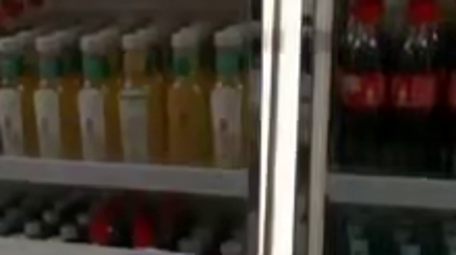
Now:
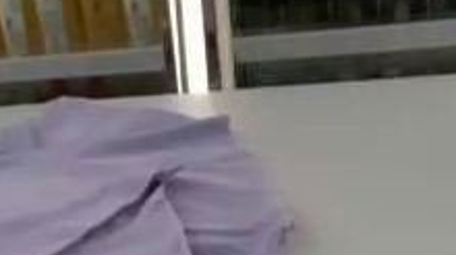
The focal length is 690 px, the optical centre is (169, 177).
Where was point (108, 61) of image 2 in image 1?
[188, 178]
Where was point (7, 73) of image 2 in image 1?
[80, 176]
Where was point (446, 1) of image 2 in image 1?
out of view
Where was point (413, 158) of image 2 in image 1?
out of view
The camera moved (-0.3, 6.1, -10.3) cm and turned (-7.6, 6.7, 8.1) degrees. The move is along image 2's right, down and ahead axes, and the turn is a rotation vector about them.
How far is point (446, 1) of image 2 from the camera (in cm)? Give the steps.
Same point in image 1: out of view, so can't triangulate
Depth by eye ≈ 102.2 cm
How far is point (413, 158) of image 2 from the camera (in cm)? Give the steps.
Same point in image 1: out of view, so can't triangulate
Depth by eye ≈ 43.0 cm
